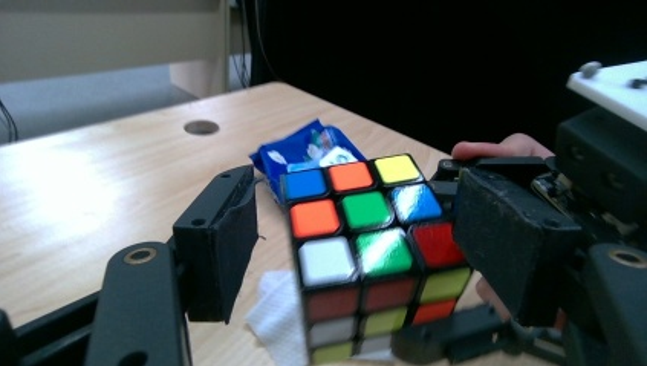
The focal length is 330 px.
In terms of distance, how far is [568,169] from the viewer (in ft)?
0.506

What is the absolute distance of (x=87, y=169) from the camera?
0.364 m

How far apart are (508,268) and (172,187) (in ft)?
1.161

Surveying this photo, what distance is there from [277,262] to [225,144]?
218mm

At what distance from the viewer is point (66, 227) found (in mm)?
294

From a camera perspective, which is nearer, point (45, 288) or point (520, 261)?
point (520, 261)

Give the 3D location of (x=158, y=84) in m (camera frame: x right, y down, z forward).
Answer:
(-1.077, -0.638, 2.152)

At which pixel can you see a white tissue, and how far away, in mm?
(276, 314), 252 mm

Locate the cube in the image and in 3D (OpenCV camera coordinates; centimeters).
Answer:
(366,222), at (1.9, 1.7, 14.4)

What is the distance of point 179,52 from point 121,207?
159.3 centimetres

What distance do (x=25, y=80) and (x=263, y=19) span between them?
0.931 metres

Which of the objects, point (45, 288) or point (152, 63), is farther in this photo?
point (152, 63)

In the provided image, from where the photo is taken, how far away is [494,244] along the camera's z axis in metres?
0.080

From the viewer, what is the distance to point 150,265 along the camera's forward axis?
0.218 ft

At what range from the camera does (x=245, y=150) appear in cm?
44.8

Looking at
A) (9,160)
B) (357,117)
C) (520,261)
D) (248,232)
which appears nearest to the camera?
(520,261)

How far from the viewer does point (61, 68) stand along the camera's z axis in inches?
51.26

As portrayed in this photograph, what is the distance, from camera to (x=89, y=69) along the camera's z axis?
1382 mm

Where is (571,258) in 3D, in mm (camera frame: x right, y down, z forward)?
(49, 15, 66)
